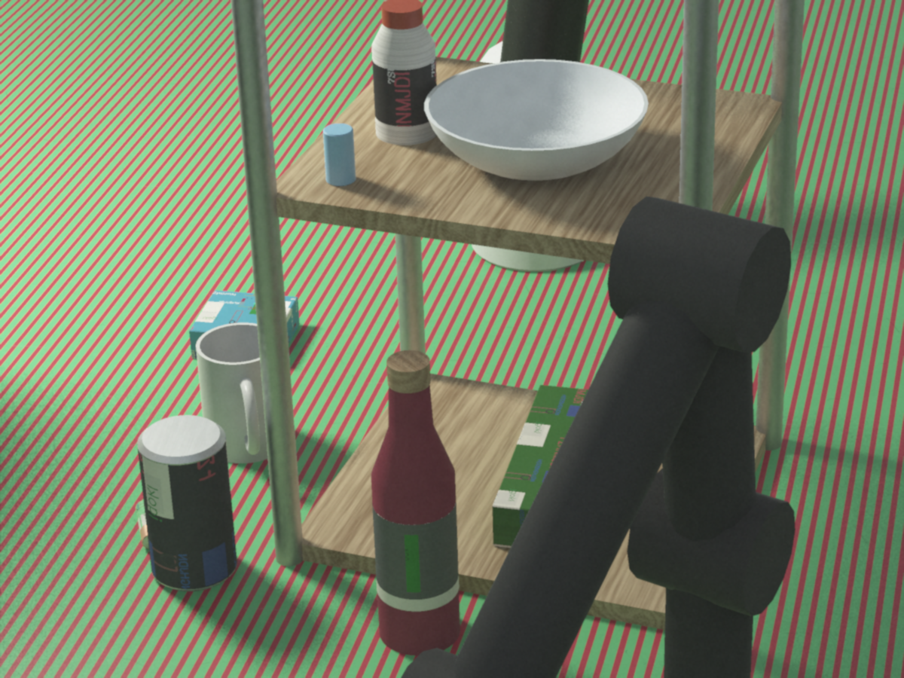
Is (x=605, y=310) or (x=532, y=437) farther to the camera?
(x=605, y=310)

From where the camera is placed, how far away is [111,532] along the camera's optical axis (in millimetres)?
1804

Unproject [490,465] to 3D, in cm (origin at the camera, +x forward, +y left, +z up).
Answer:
(184.4, -3.1, -10.3)

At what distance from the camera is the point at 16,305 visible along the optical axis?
213.6 cm

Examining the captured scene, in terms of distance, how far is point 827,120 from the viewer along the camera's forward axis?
2447mm

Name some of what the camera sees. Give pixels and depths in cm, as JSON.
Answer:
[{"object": "mug", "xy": [233, 389], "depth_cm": 185.1}, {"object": "bowl", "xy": [536, 117], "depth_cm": 169.1}]

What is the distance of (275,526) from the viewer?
1.74m

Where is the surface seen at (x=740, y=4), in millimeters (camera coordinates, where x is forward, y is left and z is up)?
(2746, -349, 404)

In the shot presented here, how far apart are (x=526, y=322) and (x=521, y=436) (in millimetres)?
286

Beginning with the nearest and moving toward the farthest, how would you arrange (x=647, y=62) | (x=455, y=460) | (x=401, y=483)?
(x=401, y=483) < (x=455, y=460) < (x=647, y=62)

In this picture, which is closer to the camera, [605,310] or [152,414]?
[152,414]

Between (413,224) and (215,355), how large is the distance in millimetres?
375

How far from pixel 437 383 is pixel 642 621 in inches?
14.33

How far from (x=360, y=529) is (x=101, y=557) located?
20.4 cm

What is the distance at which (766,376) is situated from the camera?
1.85 m

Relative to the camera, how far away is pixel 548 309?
210.1cm

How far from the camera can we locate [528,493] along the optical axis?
68.46 inches

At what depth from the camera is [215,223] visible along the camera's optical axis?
2.27m
